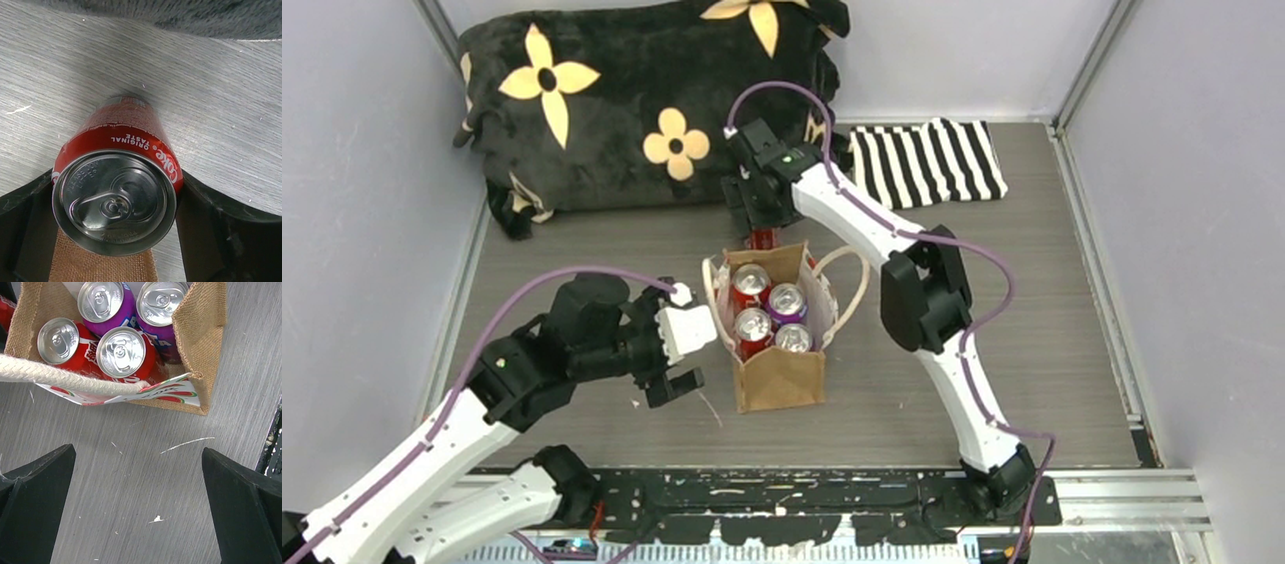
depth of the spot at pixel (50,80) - 189 mm
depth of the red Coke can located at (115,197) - 101 mm
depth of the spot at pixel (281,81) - 197 mm
